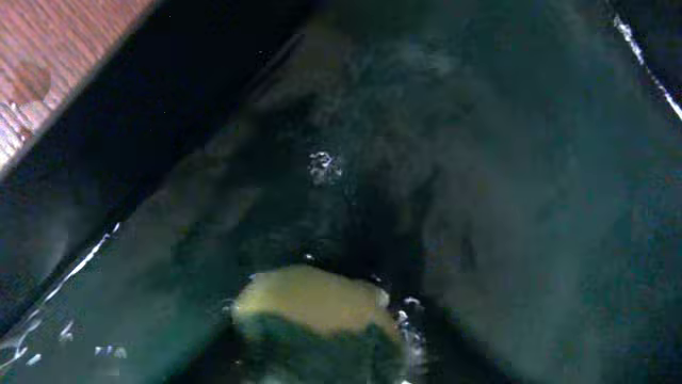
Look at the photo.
1. Depth of the spot at pixel (369,144) from the viewer?
(1) 9.4 cm (2) 4.6 cm
1
2. Depth of the spot at pixel (503,171) from the viewer?
(1) 9.8 cm (2) 5.7 cm (3) 16.7 cm (4) 28.5 cm
1
3. Depth of the spot at pixel (411,70) from the viewer?
(1) 9.2 cm (2) 20.0 cm (3) 4.3 cm
1
